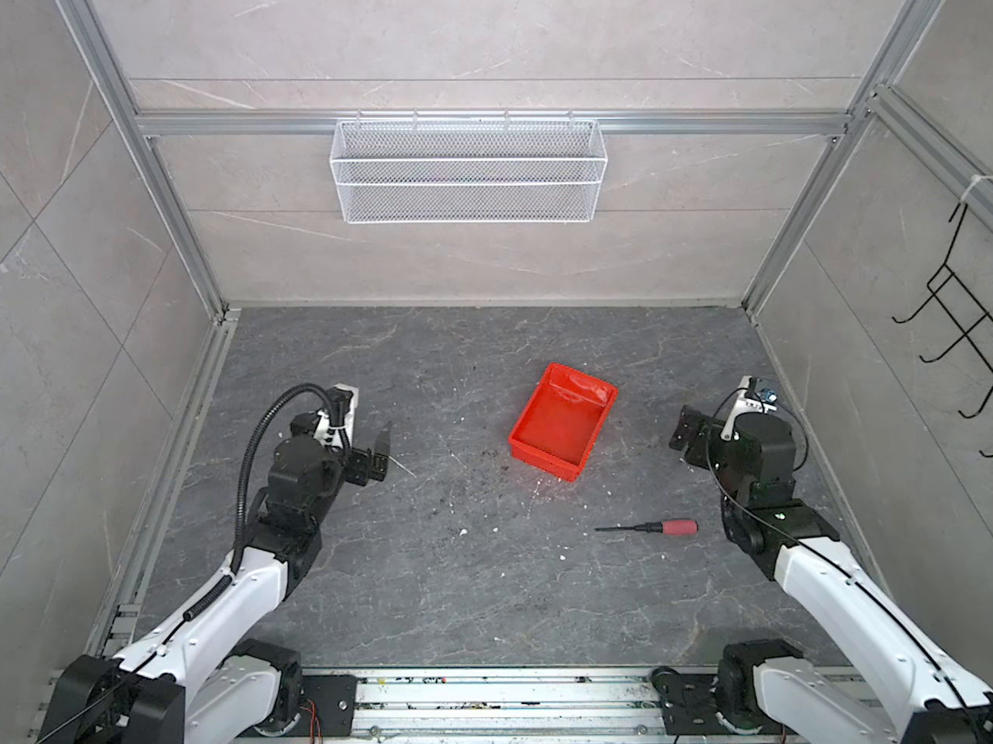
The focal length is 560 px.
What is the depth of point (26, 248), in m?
0.728
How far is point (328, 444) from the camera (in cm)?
72.1
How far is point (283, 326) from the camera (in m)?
1.200
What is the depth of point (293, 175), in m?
1.033
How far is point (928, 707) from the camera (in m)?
0.417
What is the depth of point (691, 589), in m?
0.853
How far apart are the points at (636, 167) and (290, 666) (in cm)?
94.8
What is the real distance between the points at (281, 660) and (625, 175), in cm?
93.9
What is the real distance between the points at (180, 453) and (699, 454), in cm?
87.8
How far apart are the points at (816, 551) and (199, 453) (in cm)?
93.6
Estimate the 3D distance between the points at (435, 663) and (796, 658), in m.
0.453
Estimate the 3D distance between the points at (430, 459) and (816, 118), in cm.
87.0
